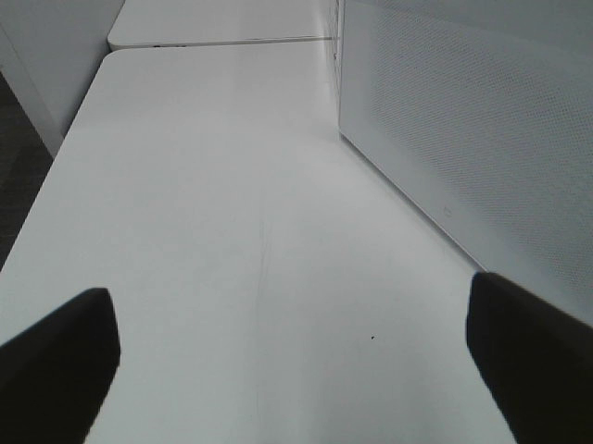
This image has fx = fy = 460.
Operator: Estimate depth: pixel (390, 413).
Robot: 34.2 cm
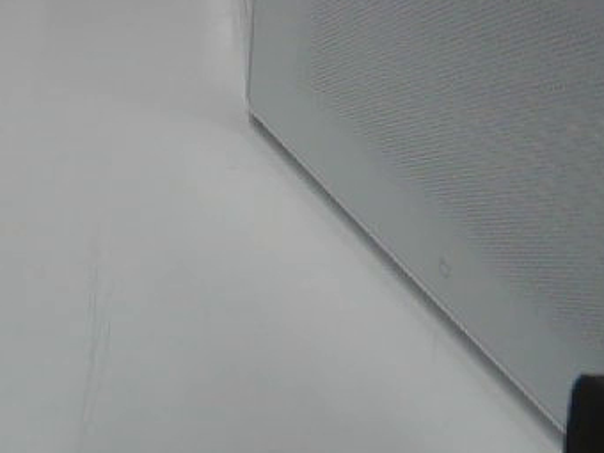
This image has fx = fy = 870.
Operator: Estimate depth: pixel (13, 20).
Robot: 61.2 cm
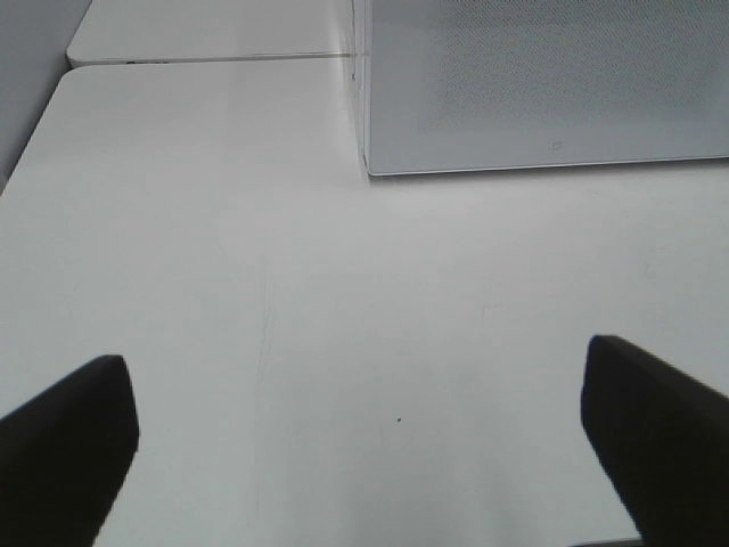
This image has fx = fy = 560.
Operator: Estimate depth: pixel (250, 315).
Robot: 44.5 cm
